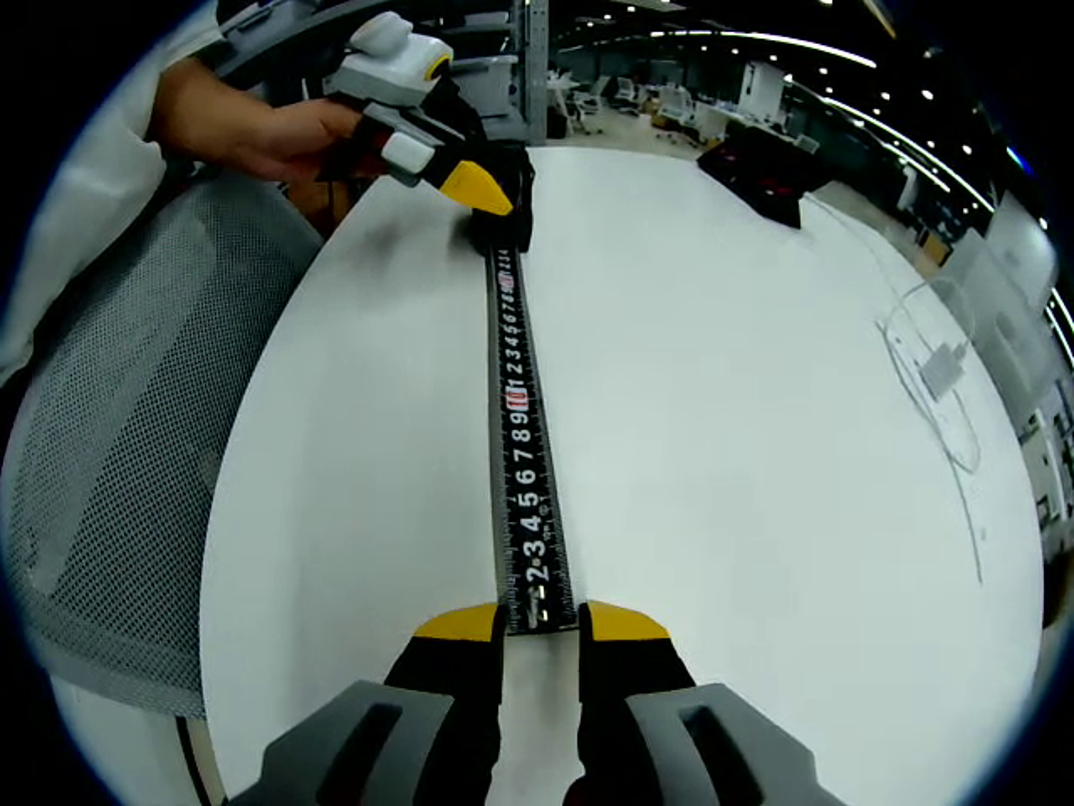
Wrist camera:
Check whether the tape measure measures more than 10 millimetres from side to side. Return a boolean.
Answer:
true
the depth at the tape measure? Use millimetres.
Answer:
The tape measure is at a depth of 128 millimetres.
